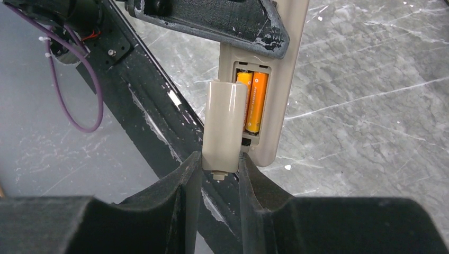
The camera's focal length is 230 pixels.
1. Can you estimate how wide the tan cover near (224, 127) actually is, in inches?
0.9in.
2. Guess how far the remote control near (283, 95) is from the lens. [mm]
146mm.
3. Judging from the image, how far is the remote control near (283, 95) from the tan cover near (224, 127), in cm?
4.2cm.
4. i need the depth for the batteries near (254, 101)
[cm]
14.8cm.
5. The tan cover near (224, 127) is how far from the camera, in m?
0.140m.
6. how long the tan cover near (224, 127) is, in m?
0.063m.
